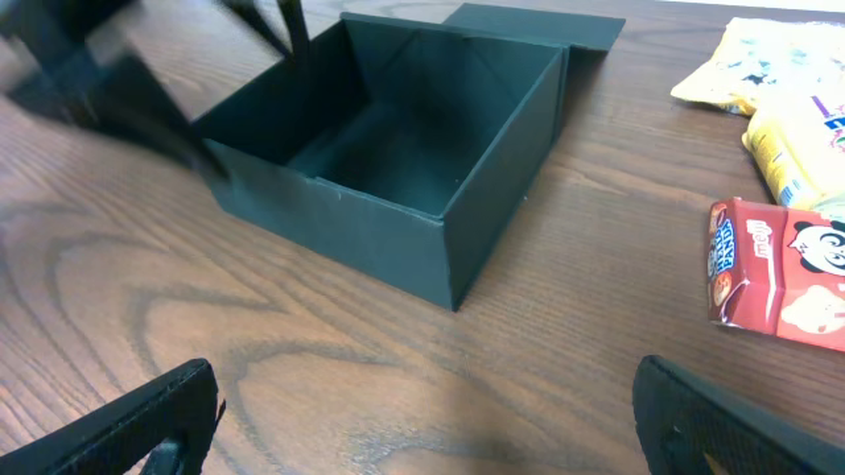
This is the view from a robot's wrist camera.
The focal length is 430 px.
the yellow snack bag at [775, 57] fingertip range - 42 cm
lateral move to align with the red carton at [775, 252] - right: 17 cm
the red carton depth along approach from the gripper tips - 11 cm
